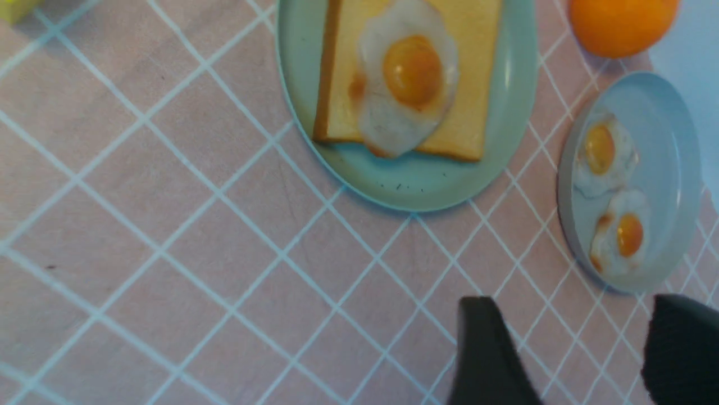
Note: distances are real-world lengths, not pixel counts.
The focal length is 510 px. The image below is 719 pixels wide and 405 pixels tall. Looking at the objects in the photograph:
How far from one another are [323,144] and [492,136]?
12.5 cm

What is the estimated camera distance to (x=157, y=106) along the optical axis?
23.6 cm

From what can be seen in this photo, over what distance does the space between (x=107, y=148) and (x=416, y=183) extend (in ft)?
0.566

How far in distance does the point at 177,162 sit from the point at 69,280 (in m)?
0.070

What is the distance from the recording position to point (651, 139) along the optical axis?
446mm

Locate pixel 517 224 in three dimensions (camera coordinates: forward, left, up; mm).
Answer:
(373, -107, -9)

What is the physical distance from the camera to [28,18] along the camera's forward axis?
0.673 ft

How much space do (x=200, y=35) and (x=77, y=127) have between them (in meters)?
0.069

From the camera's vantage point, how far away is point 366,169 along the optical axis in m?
0.298

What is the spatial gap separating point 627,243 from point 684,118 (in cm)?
12.6

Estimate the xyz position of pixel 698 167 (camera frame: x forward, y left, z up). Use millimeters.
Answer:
(463, -296, 40)

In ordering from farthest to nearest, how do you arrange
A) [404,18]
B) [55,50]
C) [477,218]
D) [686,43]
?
1. [686,43]
2. [477,218]
3. [404,18]
4. [55,50]

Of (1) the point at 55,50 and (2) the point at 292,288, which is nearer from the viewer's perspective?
(1) the point at 55,50

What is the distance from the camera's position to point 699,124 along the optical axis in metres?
0.454

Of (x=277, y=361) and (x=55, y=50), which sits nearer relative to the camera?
(x=55, y=50)

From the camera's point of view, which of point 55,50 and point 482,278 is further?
point 482,278

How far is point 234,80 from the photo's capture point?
0.254 meters

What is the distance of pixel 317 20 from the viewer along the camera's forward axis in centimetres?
26.9

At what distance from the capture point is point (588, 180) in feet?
1.313

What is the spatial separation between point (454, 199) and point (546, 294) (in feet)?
0.422

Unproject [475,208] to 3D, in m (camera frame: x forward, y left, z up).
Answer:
(0.349, -0.072, 0.002)

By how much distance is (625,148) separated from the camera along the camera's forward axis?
1.368 feet

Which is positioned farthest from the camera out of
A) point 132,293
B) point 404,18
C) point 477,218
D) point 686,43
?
point 686,43
